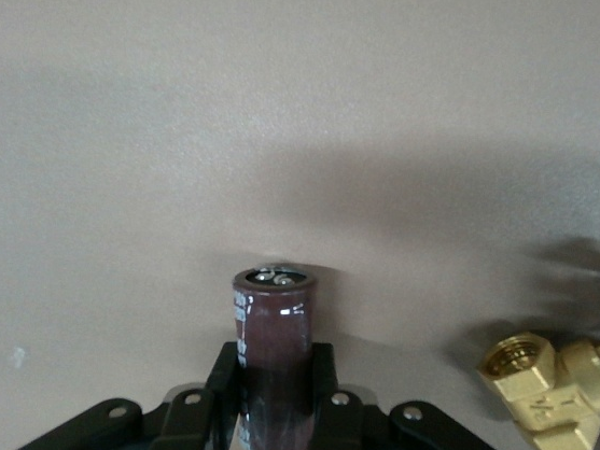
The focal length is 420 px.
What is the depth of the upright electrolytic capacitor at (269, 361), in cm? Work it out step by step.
Physical span ~ 2.5 cm
Opposite edges: (238, 361), (310, 361)
Span in the image = 310 - 238 = 72 px
Depth = focal length * physical span / span in the image = 420 * 2.5 / 72 = 14.6 cm
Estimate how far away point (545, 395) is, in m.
0.135
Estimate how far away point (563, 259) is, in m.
0.150
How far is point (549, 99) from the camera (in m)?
0.144
